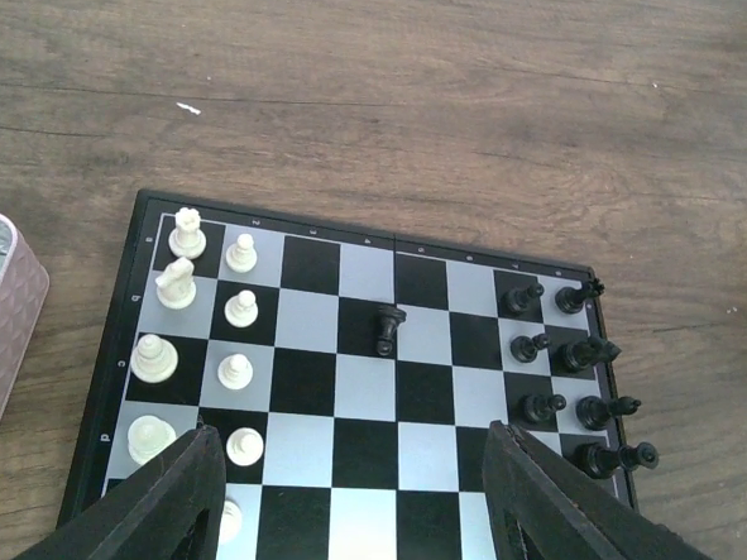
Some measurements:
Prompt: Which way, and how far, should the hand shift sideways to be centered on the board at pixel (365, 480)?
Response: 0.5 centimeters right

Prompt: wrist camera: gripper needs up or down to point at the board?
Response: down

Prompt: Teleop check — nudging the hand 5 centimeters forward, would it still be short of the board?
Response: yes

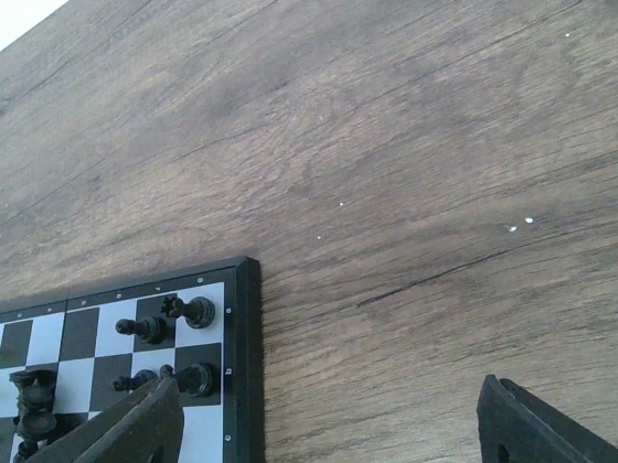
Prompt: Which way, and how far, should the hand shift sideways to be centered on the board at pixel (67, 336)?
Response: 16.9 centimeters left

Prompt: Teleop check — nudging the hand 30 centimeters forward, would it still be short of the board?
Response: no

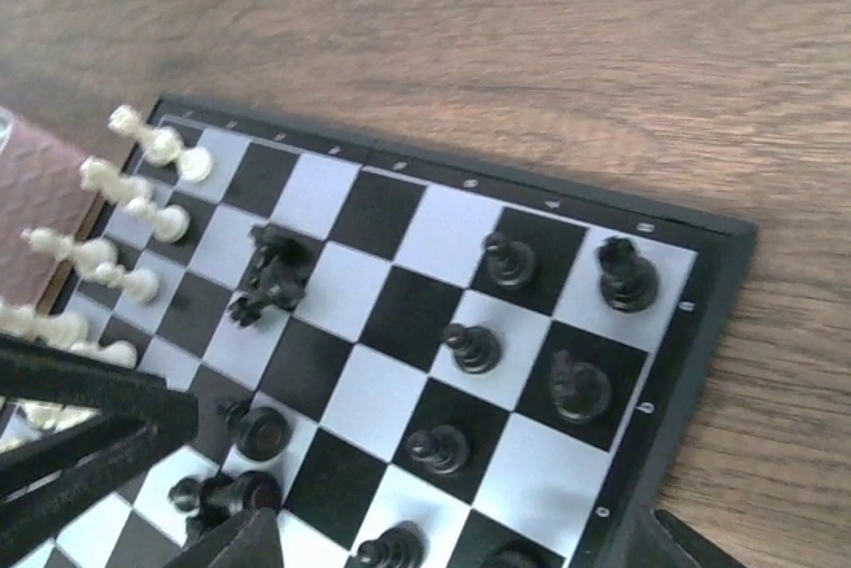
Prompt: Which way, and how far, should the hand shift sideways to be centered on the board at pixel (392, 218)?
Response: 2.2 centimeters left

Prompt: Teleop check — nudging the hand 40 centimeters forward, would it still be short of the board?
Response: no

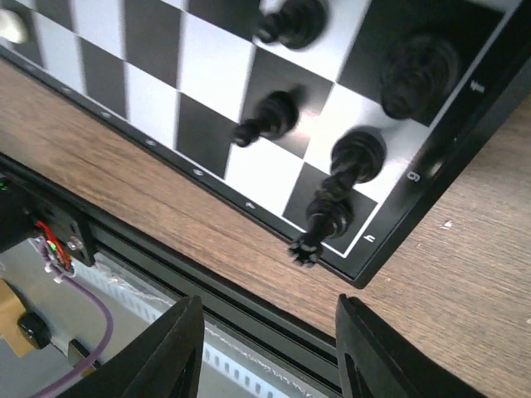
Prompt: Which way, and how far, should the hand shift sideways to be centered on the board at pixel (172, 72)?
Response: 4.1 centimeters left

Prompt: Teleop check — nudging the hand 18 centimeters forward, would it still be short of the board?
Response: no

